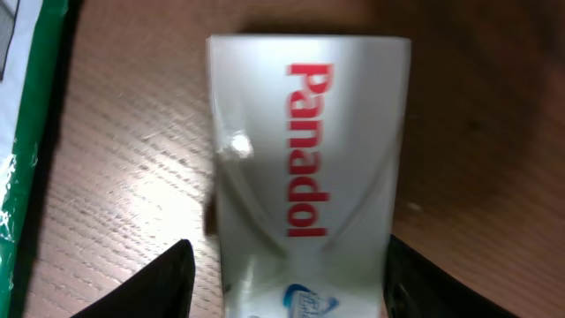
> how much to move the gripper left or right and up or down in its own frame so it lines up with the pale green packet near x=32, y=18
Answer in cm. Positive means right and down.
(-6.8, -7.4)
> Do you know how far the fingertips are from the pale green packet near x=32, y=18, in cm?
10.2
